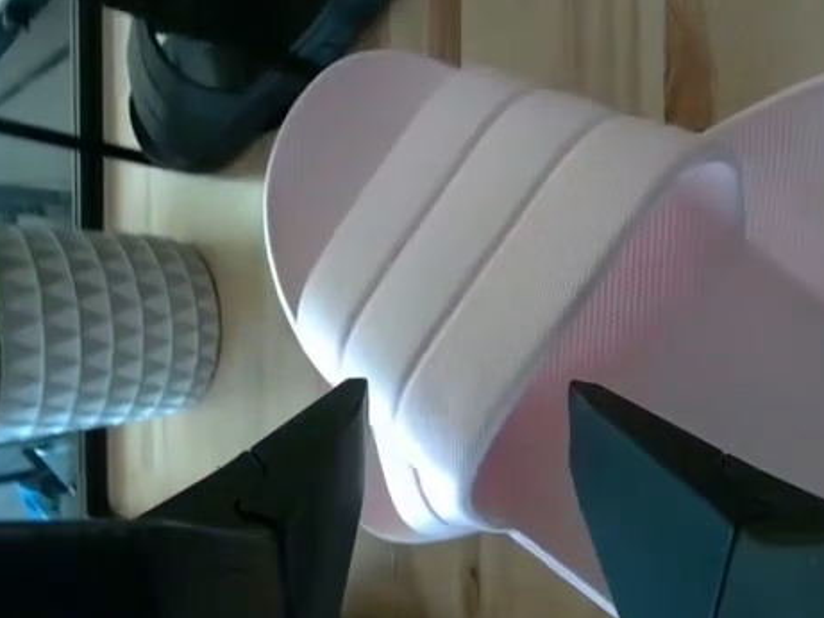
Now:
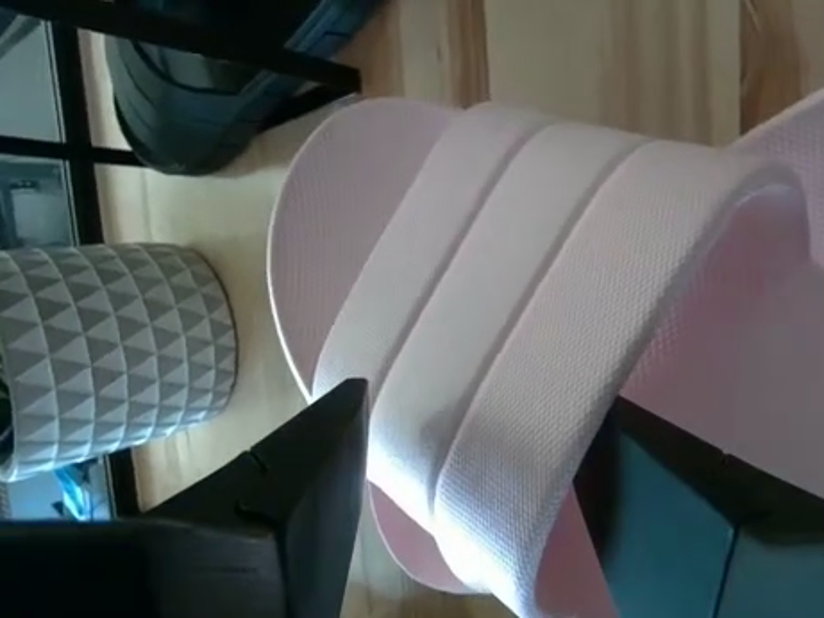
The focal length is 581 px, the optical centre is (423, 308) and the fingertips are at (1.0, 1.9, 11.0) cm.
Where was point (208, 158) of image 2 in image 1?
[210, 153]
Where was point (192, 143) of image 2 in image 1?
[196, 136]
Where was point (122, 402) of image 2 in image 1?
[105, 374]
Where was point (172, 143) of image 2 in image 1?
[178, 136]
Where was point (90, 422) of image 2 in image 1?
[73, 390]
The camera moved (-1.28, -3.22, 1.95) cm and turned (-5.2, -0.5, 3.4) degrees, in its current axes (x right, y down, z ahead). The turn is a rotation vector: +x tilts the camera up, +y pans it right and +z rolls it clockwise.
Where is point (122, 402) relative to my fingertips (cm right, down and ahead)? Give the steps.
In image 1: (105, 374)
Lens distortion: small
Corrected for the turn = (105, 374) rotated by (5.2, 0.5, -3.4) degrees = (117, 339)
Disparity in y = 339 − 402 = -63 px
Pixels from centre = 339 − 308 = 31 px
Depth = (focal length × move down − pixels from centre × move ahead) / disparity = (581 × (-3.22) − 31 × 1.95) / (-63) = (-1870.82 − 60.45) / (-63) = -1931.27 / (-63) = 30.7 cm
Right of the camera ≈ -16.1 cm
Down from the camera ≈ 5.0 cm
From the fingertips = (right, down, depth) − fingertips = (-16.1, 5.0, 30.7) − (1.0, 1.9, 11.0) = (-17.1, 3.1, 19.7) cm
Would the fingertips close on that exact spot? no
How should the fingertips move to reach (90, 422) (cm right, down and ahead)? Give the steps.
In image 1: (73, 390)
Lens distortion: small
Corrected for the turn = (73, 390) rotated by (5.2, 0.5, -3.4) degrees = (87, 357)
Disparity in y = 357 − 422 = -65 px
Pixels from centre = 357 − 308 = 49 px
Depth = (focal length × move down − pixels from centre × move ahead) / disparity = (581 × (-3.22) − 49 × 1.95) / (-65) = (-1870.82 − 95.55) / (-65) = -1966.37 / (-65) = 30.3 cm
Right of the camera ≈ -17.6 cm
Down from the camera ≈ 6.0 cm
From the fingertips = (right, down, depth) − fingertips = (-17.6, 6.0, 30.3) − (1.0, 1.9, 11.0) = (-18.6, 4.1, 19.3) cm
Would the fingertips close on that exact spot? no
